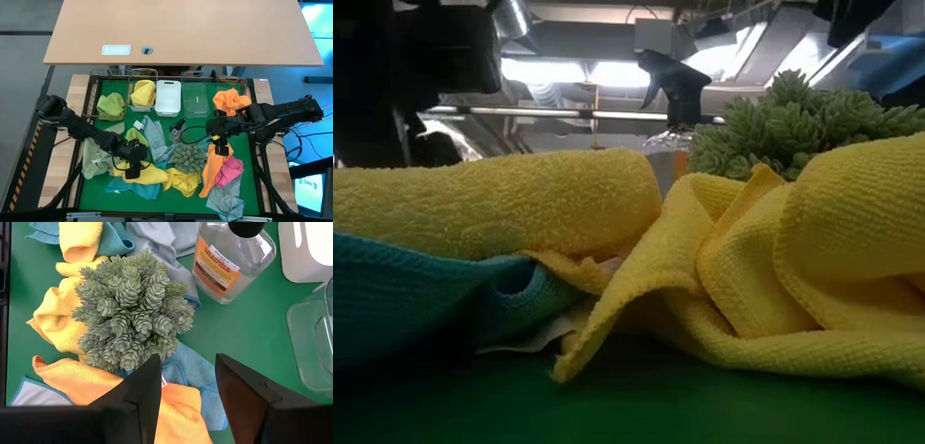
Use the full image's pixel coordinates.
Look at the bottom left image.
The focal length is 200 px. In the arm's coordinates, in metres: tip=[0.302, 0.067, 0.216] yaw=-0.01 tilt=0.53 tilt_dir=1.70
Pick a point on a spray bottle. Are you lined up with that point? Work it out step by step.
Spray bottle: pixel (230, 258)
Going straight down, the gripper lands at: (186, 366)
Gap right in the image ≈ 0.046 m
Gap up in the image ≈ 0.107 m
Image right, in the arm's axes = (cos(yaw), sin(yaw)) = (cos(-0.01), sin(-0.01)) = (1.000, -0.010)
Image up, in the arm's axes = (-sin(yaw), cos(yaw)) = (0.010, 1.000)
Move = gap right × image right + gap up × image up = 0.046 × (1.000, -0.010) + 0.107 × (0.010, 1.000) = (0.047, 0.107) m
New position = tip + move = (0.302, 0.067) + (0.047, 0.107) = (0.349, 0.174) m
Distance to move = √(0.047² + 0.107²) = 0.117 m
Lined up (within 0.02 m)? 0.117 ≥ 0.02, so no
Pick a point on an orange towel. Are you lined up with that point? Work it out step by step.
Orange towel: pixel (95, 385)
Going straight down, the gripper lands at: (186, 366)
Gap right in the image ≈ -0.104 m
Gap up in the image ≈ -0.022 m
Image right, in the arm's axes = (cos(yaw), sin(yaw)) = (cos(-0.01), sin(-0.01)) = (1.000, -0.010)
Image up, in the arm's axes = (-sin(yaw), cos(yaw)) = (0.010, 1.000)
Move = gap right × image right + gap up × image up = -0.104 × (1.000, -0.010) + (-0.022) × (0.010, 1.000) = (-0.104, -0.021) m
New position = tip + move = (0.302, 0.067) + (-0.104, -0.021) = (0.198, 0.046) m
Distance to move = √((-0.104)² + (-0.021)²) = 0.106 m
Lined up (within 0.02 m)? 0.106 ≥ 0.02, so no
